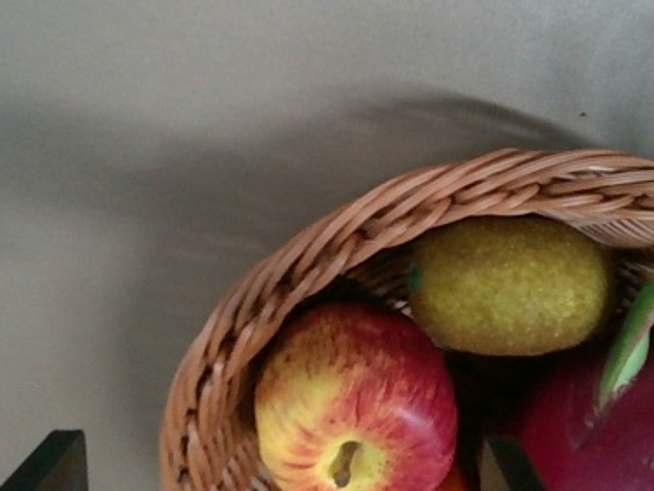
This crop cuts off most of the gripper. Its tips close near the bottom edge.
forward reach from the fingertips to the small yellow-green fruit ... 0.041 m.
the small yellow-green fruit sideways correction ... Right 0.065 m.
